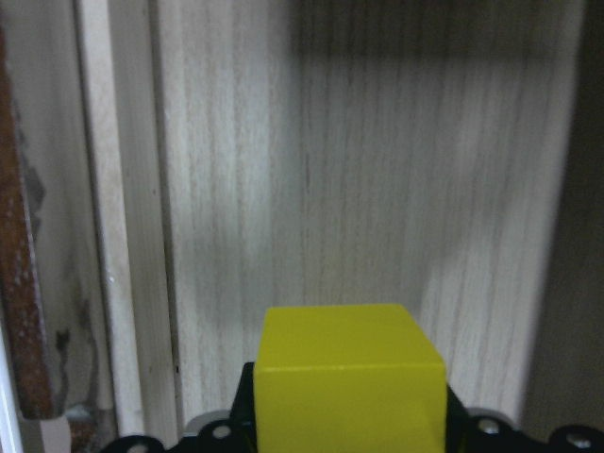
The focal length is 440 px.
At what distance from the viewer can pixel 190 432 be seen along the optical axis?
111mm

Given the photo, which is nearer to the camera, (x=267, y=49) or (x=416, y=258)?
(x=267, y=49)

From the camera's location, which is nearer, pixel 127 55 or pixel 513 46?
pixel 127 55

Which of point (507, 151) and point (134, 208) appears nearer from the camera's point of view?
point (134, 208)

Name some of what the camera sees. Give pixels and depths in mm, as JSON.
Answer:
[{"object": "block", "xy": [350, 377], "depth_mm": 110}]

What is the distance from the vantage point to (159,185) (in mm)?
163

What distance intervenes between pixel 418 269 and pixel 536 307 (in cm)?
5.6

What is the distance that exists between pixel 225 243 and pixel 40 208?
79 millimetres

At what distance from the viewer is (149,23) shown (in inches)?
5.98

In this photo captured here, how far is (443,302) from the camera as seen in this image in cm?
18.6

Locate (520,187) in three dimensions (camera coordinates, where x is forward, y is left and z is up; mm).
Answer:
(176, -87, 16)

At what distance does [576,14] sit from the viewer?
15.9 centimetres

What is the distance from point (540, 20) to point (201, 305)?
0.556 ft

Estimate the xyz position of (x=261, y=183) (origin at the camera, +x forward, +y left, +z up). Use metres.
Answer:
(0.169, 0.016, 0.017)

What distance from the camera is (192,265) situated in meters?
0.17

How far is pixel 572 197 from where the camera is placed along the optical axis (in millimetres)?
178

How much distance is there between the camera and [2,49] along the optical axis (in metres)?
0.09

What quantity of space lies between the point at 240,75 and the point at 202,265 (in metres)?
0.07
